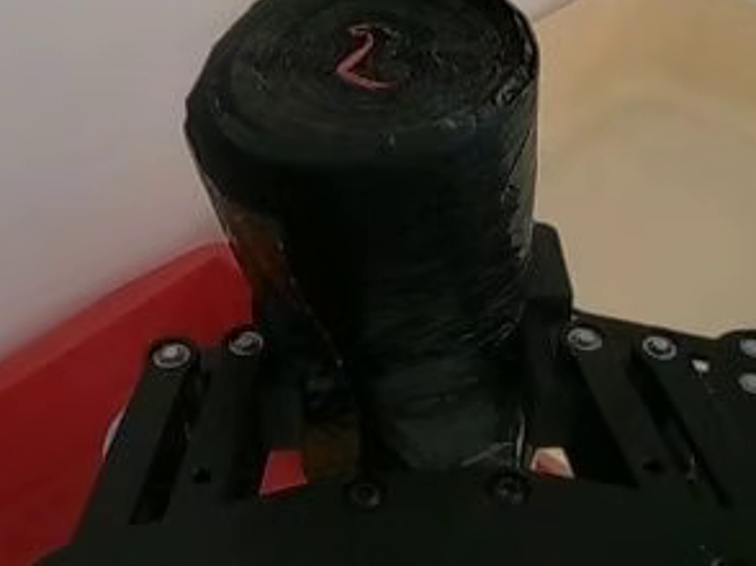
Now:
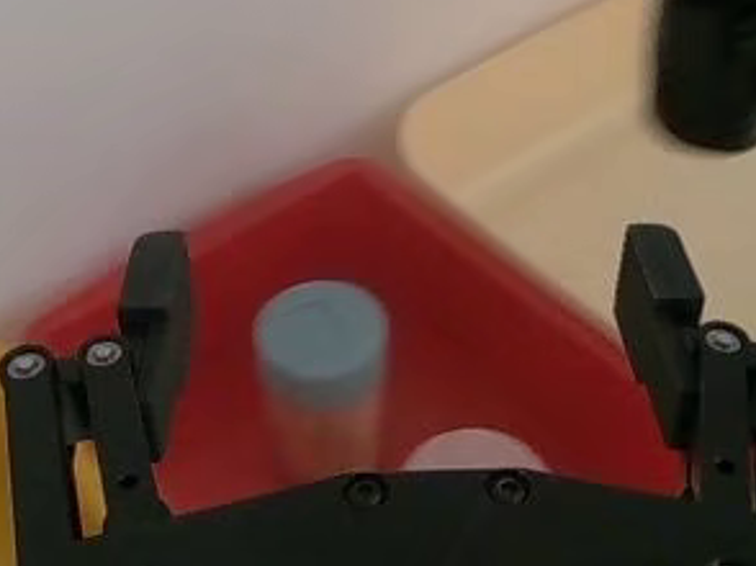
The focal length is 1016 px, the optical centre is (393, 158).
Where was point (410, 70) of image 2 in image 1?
hidden
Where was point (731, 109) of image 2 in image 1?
moved
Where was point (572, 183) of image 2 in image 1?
hidden
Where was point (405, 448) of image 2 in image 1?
hidden
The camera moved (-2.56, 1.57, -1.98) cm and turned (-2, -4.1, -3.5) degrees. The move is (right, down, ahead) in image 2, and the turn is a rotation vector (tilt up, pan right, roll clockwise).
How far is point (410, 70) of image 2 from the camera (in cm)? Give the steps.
Match in image 1: hidden, so can't triangulate
Depth ~ 56.0 cm
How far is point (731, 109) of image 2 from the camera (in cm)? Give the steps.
Match in image 1: it moved, so can't triangulate
Depth ~ 28.8 cm
